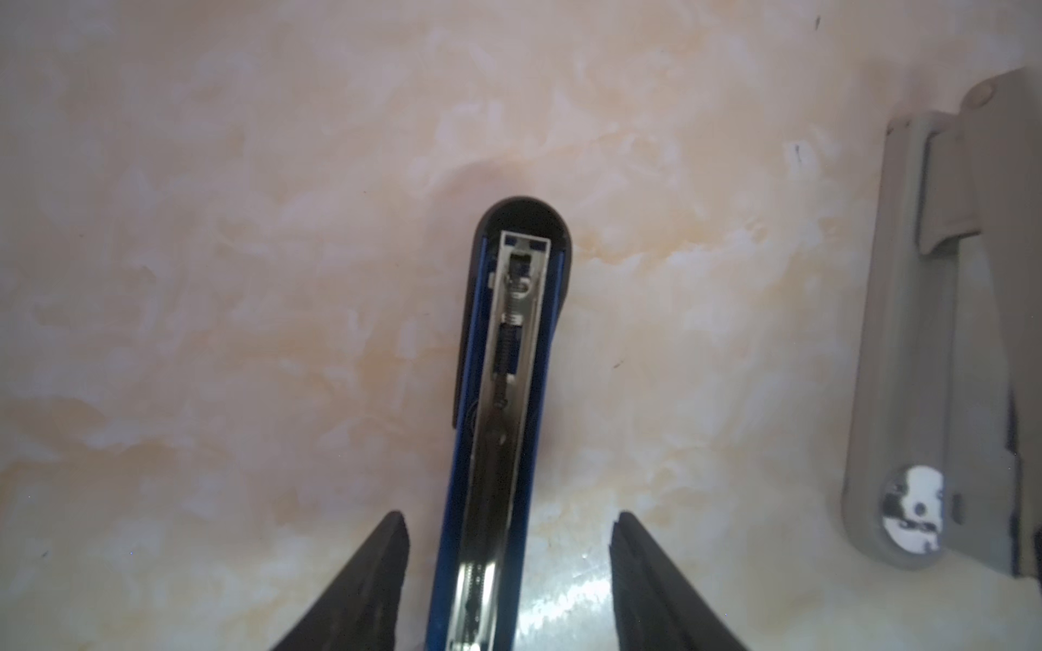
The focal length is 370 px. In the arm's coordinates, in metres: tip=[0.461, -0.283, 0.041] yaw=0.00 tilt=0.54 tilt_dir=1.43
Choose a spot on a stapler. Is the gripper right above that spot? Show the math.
Stapler: pixel (507, 350)
Spot straight below the gripper: (504, 534)
Offset right in the image ≈ 0.001 m
Offset up in the image ≈ 0.044 m
Image right, in the arm's axes = (cos(yaw), sin(yaw)) = (cos(0.00), sin(0.00)) = (1.000, 0.000)
Image up, in the arm's axes = (-sin(yaw), cos(yaw)) = (0.000, 1.000)
Move = offset right * image right + offset up * image up = 0.001 * (1.000, 0.000) + 0.044 * (0.000, 1.000) = (0.001, 0.044) m
Target = tip + move = (0.461, -0.283) + (0.001, 0.044) = (0.462, -0.239) m
Distance to move = sqrt(0.001^2 + 0.044^2) = 0.044 m
Lined up (within 0.02 m)? 0.044 >= 0.02, so no
